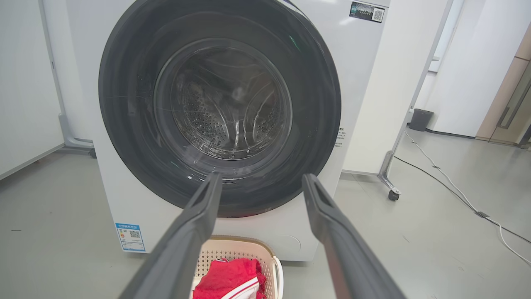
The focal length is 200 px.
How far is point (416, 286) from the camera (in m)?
0.603
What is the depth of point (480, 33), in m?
1.945
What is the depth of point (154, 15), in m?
0.310
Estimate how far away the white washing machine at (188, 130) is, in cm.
42.5
